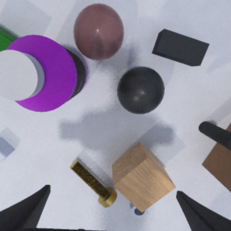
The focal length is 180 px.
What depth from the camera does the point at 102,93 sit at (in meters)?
0.255

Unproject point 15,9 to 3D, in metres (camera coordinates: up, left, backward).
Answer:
(0.129, 0.124, -0.228)

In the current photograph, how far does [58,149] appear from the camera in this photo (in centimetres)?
26.9

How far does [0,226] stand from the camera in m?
0.079

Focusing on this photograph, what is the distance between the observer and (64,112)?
10.14 inches

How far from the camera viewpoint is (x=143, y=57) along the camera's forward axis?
0.248m

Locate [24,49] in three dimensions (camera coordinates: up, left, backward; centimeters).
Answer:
(4.6, 6.5, -12.9)

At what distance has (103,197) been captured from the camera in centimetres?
26.6

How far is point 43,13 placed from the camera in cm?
23.1

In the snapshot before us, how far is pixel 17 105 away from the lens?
0.251m

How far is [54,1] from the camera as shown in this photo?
22.9 centimetres

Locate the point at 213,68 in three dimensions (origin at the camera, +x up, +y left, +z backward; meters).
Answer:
(0.060, -0.128, -0.257)
